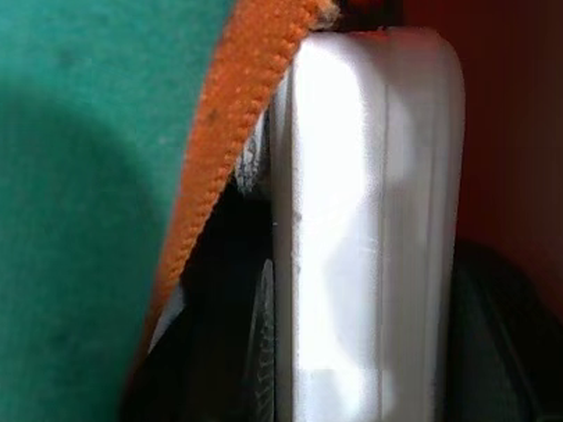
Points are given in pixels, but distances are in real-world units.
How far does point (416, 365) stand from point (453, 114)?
0.04 meters

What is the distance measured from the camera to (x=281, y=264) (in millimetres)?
76

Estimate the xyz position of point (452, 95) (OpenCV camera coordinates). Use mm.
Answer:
(22, -15, 69)

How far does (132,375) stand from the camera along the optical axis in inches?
2.56

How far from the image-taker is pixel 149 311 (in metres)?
0.06

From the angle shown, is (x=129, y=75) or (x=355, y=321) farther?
(x=355, y=321)

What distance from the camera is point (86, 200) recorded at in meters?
0.06

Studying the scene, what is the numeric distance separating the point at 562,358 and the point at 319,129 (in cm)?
4.0

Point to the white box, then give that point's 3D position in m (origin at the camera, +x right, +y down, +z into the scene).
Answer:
[367,285], at (0.012, 0.010, 0.074)

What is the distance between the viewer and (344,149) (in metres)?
0.07

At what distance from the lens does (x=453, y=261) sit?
76mm

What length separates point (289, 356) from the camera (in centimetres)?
7.8

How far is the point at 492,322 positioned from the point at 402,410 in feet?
0.07

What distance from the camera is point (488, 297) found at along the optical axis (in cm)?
6.8

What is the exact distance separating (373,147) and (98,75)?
34 mm

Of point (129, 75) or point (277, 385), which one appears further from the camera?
point (277, 385)

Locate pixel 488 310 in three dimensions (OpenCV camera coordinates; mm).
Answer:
(26, 12, 67)
